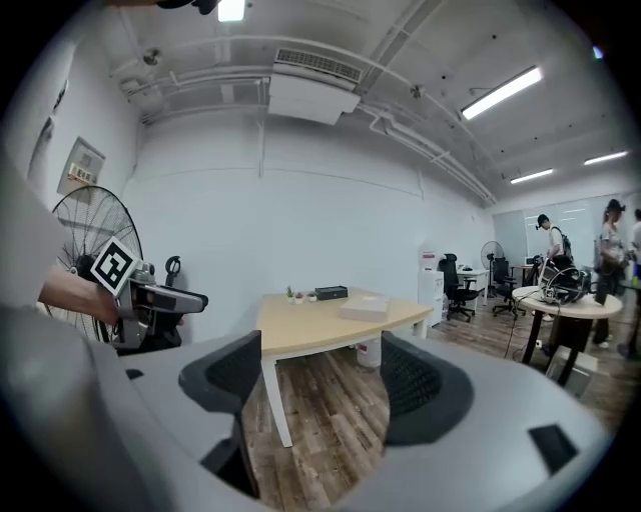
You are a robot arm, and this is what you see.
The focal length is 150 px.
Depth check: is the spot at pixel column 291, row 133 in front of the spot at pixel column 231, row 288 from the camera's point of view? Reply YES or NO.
NO
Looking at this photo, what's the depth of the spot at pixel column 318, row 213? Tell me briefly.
1.65 meters from the camera.
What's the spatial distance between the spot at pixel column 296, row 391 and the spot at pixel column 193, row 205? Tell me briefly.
About 1.96 meters apart.
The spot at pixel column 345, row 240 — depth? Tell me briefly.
Approximately 1.74 meters.
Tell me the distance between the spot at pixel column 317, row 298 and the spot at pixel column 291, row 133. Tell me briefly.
1.98 meters
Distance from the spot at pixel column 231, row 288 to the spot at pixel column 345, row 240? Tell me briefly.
approx 1.32 meters
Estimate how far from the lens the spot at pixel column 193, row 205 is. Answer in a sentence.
The spot at pixel column 193, row 205 sits about 1.23 meters away.
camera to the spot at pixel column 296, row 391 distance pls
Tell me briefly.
Approximately 0.95 meters.
